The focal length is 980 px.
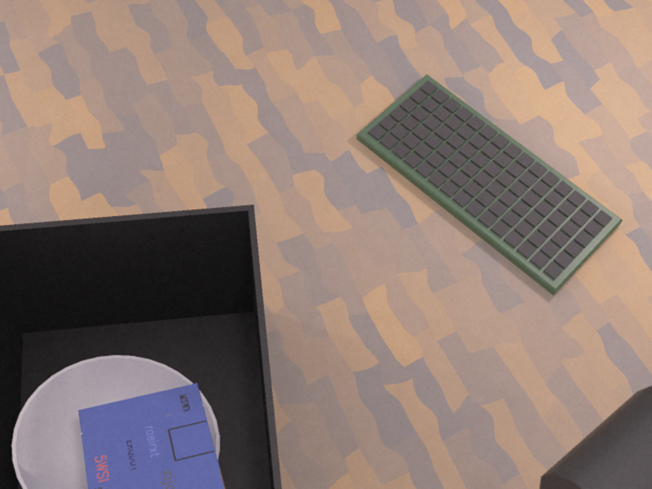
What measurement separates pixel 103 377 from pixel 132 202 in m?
0.292

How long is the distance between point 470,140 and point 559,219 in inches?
5.66

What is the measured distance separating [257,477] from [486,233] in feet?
1.236

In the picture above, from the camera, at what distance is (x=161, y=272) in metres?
0.966

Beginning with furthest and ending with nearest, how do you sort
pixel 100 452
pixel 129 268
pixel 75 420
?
pixel 129 268
pixel 75 420
pixel 100 452

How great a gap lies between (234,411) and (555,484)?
63.7 centimetres

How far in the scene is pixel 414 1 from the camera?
1.302 metres

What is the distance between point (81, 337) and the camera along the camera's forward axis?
1.050 metres

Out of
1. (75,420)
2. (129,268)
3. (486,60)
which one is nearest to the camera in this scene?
(75,420)

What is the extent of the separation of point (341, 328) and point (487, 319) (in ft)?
0.535

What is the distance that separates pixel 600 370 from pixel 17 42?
814 millimetres

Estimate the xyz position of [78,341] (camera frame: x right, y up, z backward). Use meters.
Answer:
(-0.265, -0.104, -1.047)

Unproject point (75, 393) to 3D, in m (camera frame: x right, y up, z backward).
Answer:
(-0.228, -0.135, -0.890)

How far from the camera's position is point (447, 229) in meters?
1.135

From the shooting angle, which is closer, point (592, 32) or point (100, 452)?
point (100, 452)

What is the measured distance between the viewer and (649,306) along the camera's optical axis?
1097 millimetres

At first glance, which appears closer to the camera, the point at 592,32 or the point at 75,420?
the point at 75,420

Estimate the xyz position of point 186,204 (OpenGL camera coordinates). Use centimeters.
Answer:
(-16.3, 4.7, -113.8)

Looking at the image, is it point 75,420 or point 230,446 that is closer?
point 75,420

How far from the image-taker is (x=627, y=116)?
122.3 centimetres

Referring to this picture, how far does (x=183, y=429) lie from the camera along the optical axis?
793mm

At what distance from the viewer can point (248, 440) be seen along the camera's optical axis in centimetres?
100.2

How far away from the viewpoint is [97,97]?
120.7 centimetres
